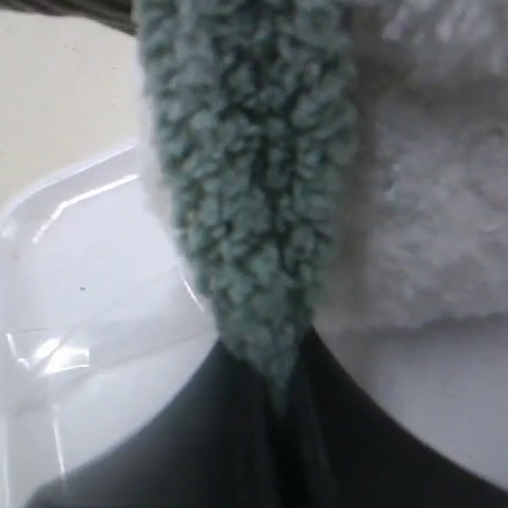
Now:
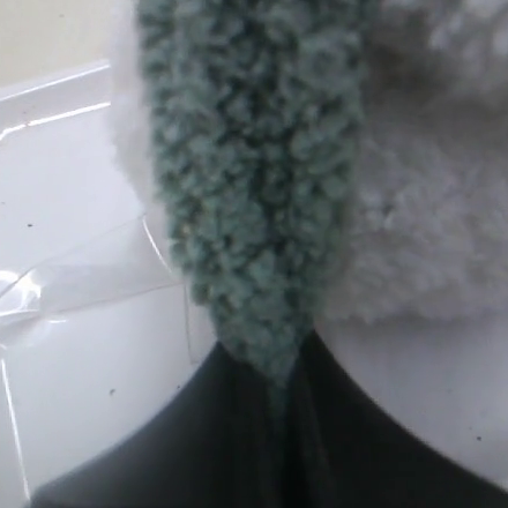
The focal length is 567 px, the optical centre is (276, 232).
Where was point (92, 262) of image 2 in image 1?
[136, 316]
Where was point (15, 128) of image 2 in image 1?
[70, 203]
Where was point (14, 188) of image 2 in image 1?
[68, 257]
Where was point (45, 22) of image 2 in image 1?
[97, 110]
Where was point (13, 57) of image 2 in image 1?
[69, 143]
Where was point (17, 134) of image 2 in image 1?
[72, 208]
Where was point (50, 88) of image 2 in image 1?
[99, 164]
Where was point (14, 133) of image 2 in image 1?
[69, 207]
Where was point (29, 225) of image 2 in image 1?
[82, 289]
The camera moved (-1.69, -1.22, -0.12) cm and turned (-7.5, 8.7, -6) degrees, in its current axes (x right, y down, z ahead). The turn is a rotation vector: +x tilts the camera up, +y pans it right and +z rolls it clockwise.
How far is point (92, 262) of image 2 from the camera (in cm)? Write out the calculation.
Same point in image 1: (136, 316)
Lens distortion: small
With the camera's turn undone = (136, 316) rotated by (7.5, -8.7, 6) degrees = (38, 223)
Parallax in x = 38 − 92 = -54 px
Pixels from centre = 38 − 276 = -238 px
Depth = (focal length × move right − pixels from centre × move ahead) ÷ parallax = (567 × (-1.69) − (-238) × (-0.12)) ÷ (-54) = (-958.23 − 28.56) ÷ (-54) = -986.79 ÷ (-54) = 18.3 cm
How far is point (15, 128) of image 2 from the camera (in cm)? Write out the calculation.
Same point in image 1: (70, 203)
Lens distortion: small
With the camera's turn undone = (70, 203) rotated by (7.5, -8.7, 6) degrees = (-30, 95)
Parallax in x = -30 − 15 = -45 px
Pixels from centre = -30 − 276 = -306 px
Depth = (focal length × move right − pixels from centre × move ahead) ÷ parallax = (567 × (-1.69) − (-306) × (-0.12)) ÷ (-45) = (-958.23 − 36.72) ÷ (-45) = -994.95 ÷ (-45) = 22.1 cm
